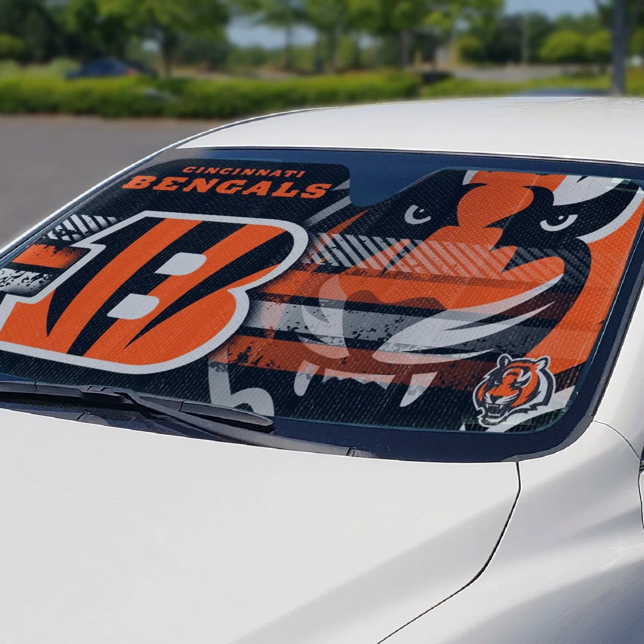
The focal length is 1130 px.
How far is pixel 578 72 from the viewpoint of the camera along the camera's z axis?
197ft

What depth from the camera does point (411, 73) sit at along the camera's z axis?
167 ft

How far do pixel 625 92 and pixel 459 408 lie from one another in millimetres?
30789

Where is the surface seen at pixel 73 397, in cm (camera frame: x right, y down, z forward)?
(-49, 15, 224)

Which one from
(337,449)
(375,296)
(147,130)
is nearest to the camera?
(337,449)

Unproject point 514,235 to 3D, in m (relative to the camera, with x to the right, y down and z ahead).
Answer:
(0.40, -0.18, 2.38)

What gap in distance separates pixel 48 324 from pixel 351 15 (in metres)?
52.5

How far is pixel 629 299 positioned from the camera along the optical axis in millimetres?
2136

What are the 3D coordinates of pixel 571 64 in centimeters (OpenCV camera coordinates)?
(1598, -1654, 7422)

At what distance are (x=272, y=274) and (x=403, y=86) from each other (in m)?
35.5

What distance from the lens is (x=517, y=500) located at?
1.78 m

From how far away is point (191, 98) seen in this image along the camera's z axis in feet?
112

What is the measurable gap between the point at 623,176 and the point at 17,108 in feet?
116

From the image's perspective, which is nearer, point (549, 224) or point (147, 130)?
point (549, 224)

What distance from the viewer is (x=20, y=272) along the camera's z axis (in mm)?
2860

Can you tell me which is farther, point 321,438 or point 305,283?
point 305,283

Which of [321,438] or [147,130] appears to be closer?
[321,438]

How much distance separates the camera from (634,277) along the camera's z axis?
217 centimetres

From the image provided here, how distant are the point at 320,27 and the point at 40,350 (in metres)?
56.7

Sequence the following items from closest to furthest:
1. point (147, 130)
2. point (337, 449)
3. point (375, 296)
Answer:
point (337, 449) → point (375, 296) → point (147, 130)

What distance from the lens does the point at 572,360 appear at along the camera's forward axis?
207 cm

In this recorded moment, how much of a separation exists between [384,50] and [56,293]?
74.5 m

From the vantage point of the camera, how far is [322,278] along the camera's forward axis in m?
2.45
